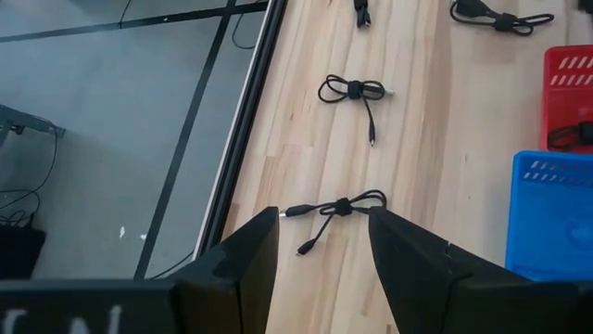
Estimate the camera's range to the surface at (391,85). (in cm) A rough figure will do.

40 cm

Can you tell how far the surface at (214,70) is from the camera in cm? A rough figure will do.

175 cm

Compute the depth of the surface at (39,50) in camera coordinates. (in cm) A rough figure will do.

266 cm

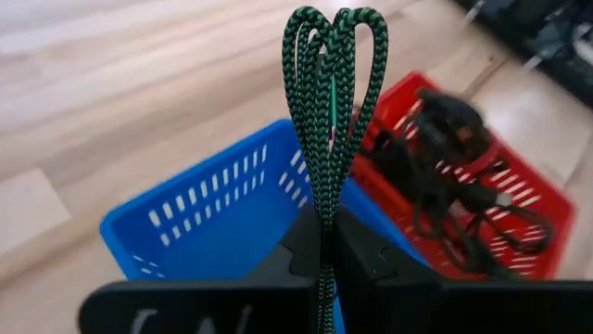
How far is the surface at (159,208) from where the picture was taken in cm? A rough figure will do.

14 cm

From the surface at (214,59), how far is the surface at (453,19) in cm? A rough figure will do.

35 cm

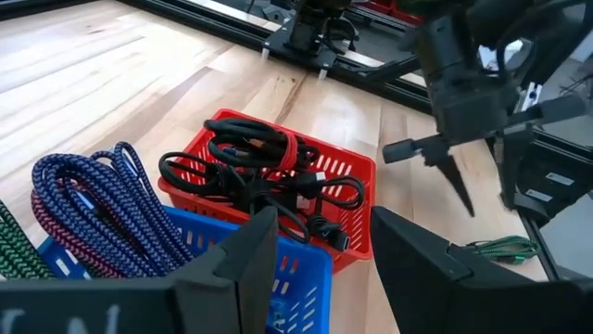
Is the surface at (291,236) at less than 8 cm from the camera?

no

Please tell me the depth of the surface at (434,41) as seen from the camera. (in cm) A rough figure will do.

29 cm

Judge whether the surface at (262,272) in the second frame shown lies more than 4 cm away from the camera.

yes

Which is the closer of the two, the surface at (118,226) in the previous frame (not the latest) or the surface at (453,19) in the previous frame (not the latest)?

the surface at (118,226) in the previous frame (not the latest)

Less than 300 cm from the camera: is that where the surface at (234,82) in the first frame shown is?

yes

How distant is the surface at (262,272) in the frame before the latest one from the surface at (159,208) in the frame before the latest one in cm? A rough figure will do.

10 cm

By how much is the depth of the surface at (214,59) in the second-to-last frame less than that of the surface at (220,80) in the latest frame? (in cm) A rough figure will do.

17 cm

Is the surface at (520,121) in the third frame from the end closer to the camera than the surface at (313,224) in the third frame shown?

no

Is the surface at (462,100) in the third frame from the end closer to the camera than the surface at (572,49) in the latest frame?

yes

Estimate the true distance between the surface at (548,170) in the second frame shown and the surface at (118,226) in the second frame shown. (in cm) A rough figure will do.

39 cm

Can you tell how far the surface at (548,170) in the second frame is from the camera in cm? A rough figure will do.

32 cm

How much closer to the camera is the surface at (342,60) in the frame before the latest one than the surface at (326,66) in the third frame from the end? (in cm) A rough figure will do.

37 cm

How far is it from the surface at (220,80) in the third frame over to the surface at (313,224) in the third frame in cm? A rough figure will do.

31 cm

